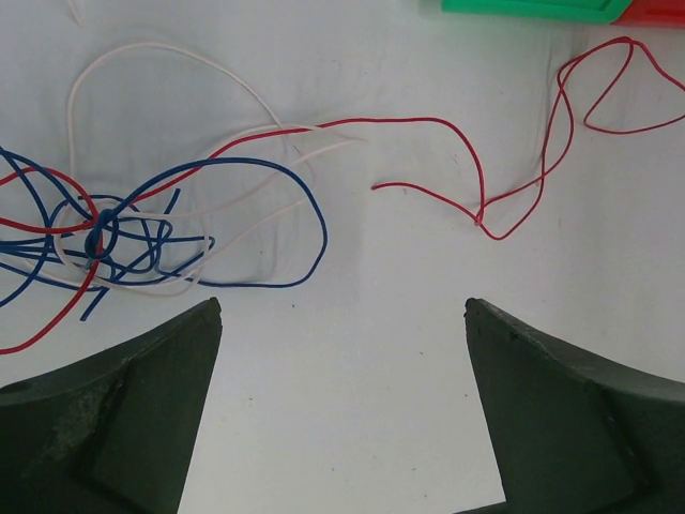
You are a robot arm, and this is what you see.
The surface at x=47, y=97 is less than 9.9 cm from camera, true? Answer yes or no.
no
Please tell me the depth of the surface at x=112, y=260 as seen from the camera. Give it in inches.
around 7.7 in
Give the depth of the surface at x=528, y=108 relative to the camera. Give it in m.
around 0.271 m
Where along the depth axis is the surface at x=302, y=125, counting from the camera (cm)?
around 22.0 cm
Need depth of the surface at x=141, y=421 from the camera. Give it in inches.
around 3.5 in
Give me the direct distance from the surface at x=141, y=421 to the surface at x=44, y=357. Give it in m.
around 0.142 m
